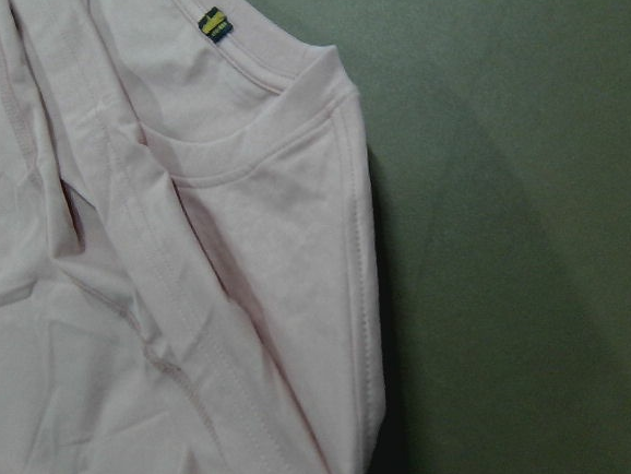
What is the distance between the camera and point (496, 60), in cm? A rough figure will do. 21
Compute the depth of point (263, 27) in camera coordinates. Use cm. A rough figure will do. 23
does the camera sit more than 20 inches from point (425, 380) no
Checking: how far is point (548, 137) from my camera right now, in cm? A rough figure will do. 20
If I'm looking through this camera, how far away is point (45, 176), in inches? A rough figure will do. 10
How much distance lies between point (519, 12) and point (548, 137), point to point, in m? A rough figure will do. 0.05
